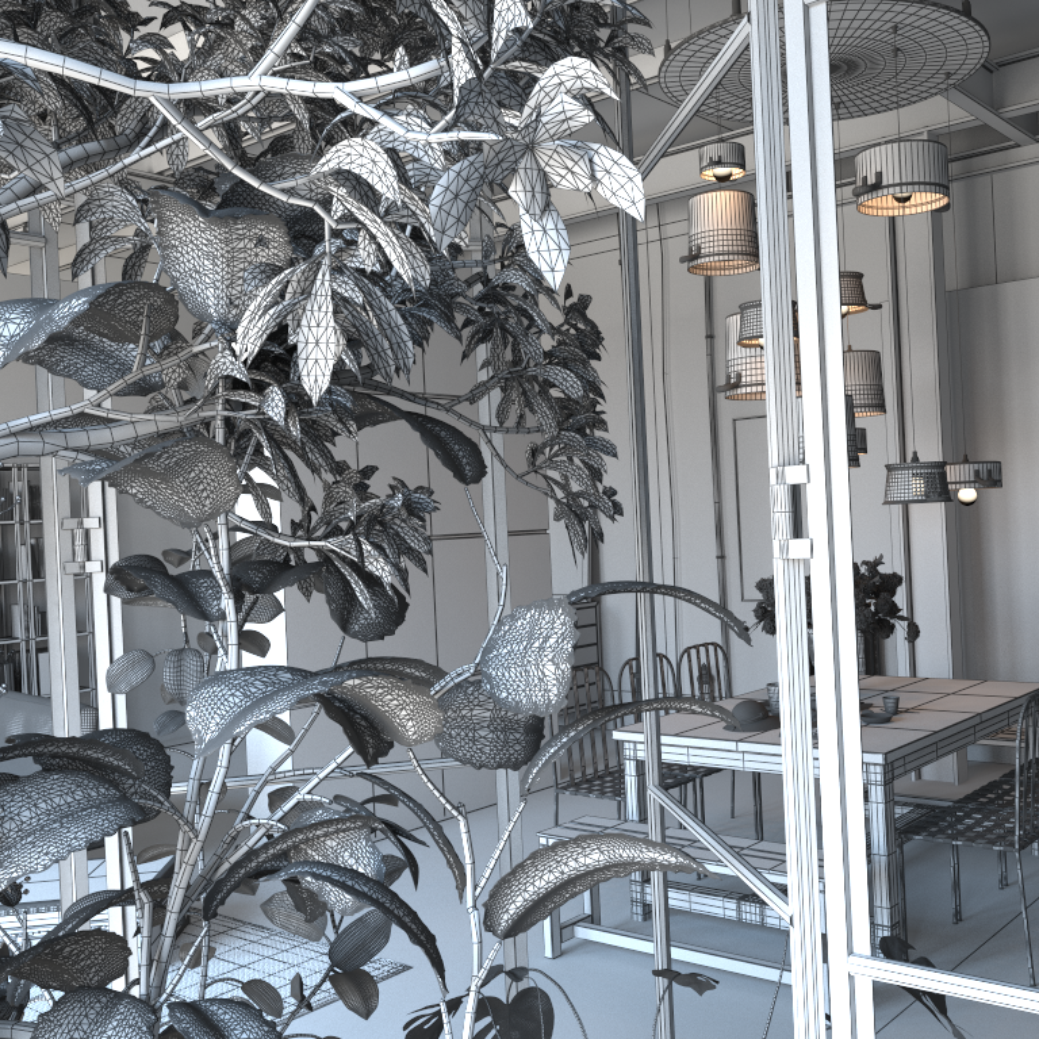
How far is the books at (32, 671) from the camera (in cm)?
902.6
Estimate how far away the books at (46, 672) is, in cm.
882.6
